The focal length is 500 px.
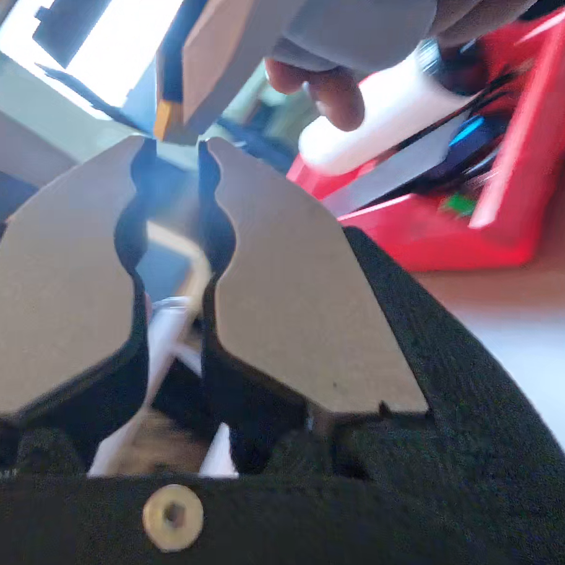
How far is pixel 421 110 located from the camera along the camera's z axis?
0.467 m

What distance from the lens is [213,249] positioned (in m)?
0.104

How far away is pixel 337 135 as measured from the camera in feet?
1.787

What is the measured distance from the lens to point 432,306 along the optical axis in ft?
0.289

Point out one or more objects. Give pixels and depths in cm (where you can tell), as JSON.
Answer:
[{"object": "block", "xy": [164, 117], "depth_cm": 13.0}, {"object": "white roller", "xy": [368, 123]}, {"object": "red tray", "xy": [509, 219], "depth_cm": 37.1}]

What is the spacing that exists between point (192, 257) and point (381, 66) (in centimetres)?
41.9

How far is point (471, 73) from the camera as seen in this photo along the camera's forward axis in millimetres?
436

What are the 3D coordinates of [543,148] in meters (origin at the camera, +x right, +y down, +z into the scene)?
(0.178, -0.100, 0.384)

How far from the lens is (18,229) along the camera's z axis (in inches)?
3.34

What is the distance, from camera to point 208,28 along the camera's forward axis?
114 mm

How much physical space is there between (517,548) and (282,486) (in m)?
0.024

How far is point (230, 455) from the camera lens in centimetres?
59.5

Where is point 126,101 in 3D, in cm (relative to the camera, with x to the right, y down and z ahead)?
(-21.8, -25.5, 64.0)
